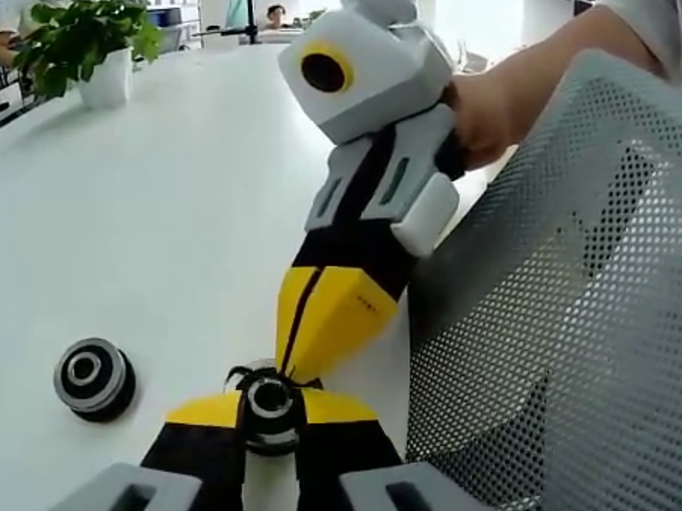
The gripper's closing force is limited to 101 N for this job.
Would you say point <546, 330> sits under 8 cm away from the camera? Write 1 for yes and 0 for no. Answer: 0
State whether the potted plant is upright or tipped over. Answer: The potted plant is standing upright.
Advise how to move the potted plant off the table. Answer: Hold it by its white pot rather than its leaves, and keep it upright.
Checking: how far is the held wheel at <269, 401> from my camera right now, in centimetres? Answer: 12.2
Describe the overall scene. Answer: Two grippers with yellow tips meet at a small round black and silver part over a white table, and a person's hand holds one of them. A similar part lies on the left, a grey mesh container stands on the right, and a potted plant sits near the back. Another person can be seen in the bright room beyond.
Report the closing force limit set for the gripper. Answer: The closing force limit is 101 N.
